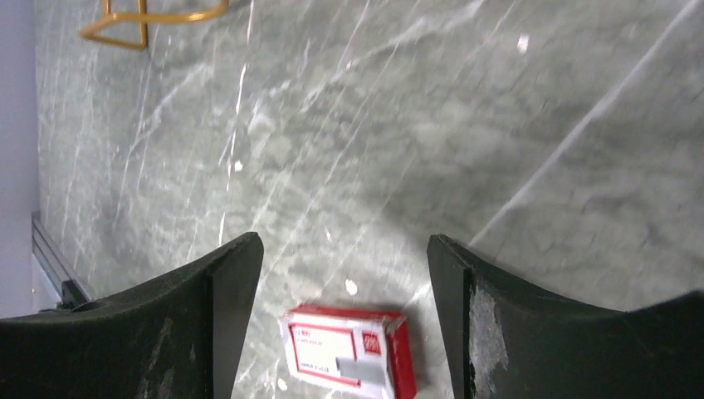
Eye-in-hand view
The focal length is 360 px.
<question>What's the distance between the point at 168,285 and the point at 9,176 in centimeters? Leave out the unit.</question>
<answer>68.0</answer>
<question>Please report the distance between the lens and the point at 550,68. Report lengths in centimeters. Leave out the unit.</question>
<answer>12.1</answer>
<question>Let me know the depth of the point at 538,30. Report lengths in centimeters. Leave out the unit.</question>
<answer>12.2</answer>
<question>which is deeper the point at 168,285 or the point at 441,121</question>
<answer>point at 441,121</answer>
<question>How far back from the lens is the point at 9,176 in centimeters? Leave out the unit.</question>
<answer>55.3</answer>
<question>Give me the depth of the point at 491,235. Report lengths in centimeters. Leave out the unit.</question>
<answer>13.8</answer>
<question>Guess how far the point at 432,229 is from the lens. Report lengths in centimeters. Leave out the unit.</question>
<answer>15.4</answer>
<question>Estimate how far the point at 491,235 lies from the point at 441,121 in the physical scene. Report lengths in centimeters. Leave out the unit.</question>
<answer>4.9</answer>
